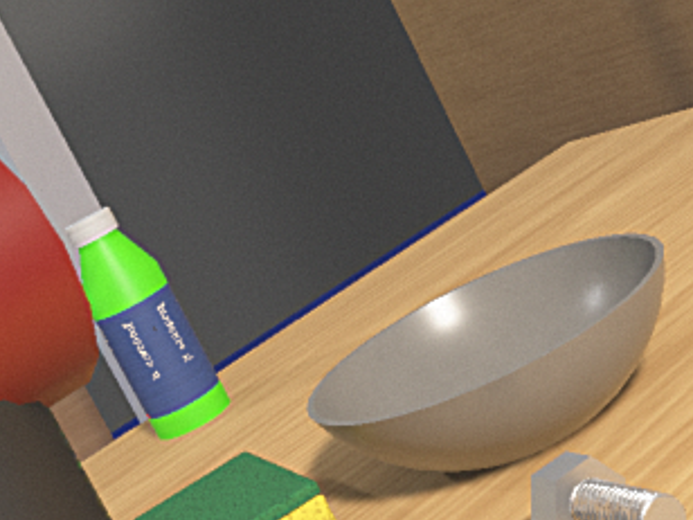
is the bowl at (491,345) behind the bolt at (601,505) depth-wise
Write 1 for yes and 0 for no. 1
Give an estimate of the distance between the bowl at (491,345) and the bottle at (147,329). 0.259 meters
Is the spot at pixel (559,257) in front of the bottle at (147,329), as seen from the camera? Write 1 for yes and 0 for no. 1
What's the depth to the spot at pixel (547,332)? 0.580 meters
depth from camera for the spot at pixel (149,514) 0.572 meters
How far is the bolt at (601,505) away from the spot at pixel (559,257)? 0.205 meters
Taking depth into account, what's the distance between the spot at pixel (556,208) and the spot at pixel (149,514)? 0.410 meters
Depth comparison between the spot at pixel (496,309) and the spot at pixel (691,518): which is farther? the spot at pixel (496,309)
